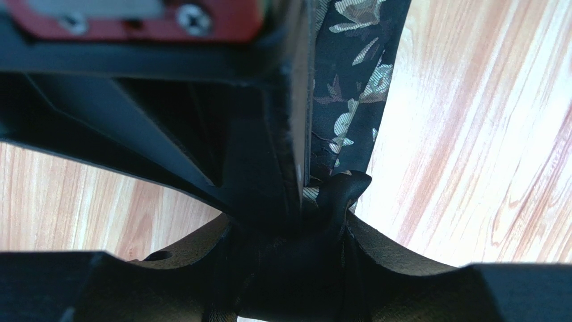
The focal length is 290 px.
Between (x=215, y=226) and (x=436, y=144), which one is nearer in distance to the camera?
(x=215, y=226)

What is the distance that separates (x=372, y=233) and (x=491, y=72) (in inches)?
4.50

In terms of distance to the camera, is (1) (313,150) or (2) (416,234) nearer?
(1) (313,150)

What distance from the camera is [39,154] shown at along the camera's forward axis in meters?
0.147

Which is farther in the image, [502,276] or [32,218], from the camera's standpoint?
[32,218]

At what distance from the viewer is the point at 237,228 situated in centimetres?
10.5

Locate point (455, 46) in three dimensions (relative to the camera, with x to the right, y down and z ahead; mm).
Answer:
(83, -58, 143)

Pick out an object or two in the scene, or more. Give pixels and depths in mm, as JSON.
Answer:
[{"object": "patterned strip", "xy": [349, 87], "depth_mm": 137}]

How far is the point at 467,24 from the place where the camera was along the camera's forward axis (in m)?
0.142

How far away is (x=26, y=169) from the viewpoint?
0.148m

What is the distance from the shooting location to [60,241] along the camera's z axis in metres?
0.156

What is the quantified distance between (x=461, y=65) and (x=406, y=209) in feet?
0.259

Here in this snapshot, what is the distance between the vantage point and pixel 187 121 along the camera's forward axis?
5.7 centimetres

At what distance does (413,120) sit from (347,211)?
66 mm

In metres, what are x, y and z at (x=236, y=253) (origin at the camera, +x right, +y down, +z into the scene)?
(-0.019, 0.033, 0.105)

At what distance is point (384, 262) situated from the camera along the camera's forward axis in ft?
0.223

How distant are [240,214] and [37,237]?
138mm

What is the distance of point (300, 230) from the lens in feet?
0.330
